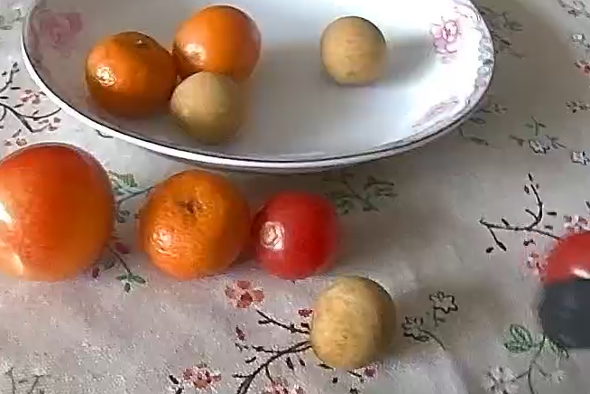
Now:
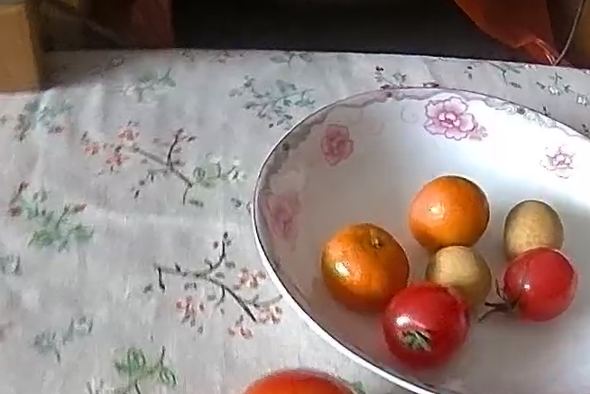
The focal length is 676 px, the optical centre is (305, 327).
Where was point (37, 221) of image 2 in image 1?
out of view
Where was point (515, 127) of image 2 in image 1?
out of view
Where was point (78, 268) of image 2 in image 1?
out of view
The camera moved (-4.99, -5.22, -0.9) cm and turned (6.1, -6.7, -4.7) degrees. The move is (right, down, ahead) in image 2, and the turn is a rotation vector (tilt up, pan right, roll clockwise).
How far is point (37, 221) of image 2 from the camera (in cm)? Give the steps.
Match in image 1: out of view, so can't triangulate
Estimated depth ≈ 27.9 cm
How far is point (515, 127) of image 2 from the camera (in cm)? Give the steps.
Match in image 1: out of view, so can't triangulate
Estimated depth ≈ 30.9 cm
